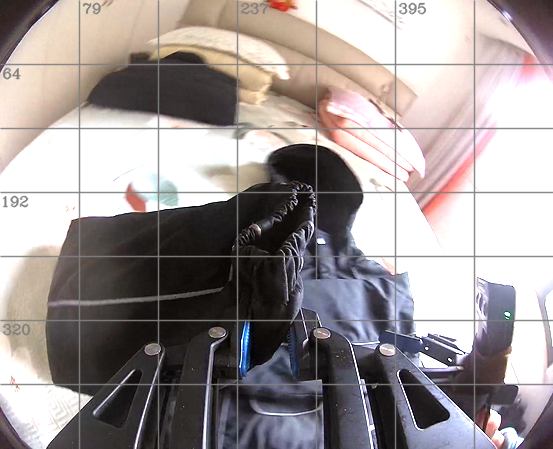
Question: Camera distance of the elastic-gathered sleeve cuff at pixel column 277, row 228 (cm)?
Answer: 12.1 centimeters

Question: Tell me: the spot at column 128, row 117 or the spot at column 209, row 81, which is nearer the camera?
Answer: the spot at column 128, row 117

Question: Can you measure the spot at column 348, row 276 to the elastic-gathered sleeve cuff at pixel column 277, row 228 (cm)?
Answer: 29.1 centimeters

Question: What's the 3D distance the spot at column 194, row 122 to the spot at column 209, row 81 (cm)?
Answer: 17.7 centimeters

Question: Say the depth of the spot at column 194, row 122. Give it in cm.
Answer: 53.2 centimeters

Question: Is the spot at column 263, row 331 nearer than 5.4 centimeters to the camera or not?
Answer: no

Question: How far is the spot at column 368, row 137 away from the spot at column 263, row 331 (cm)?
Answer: 109.2 centimeters

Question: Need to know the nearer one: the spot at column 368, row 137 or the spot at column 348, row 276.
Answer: the spot at column 348, row 276

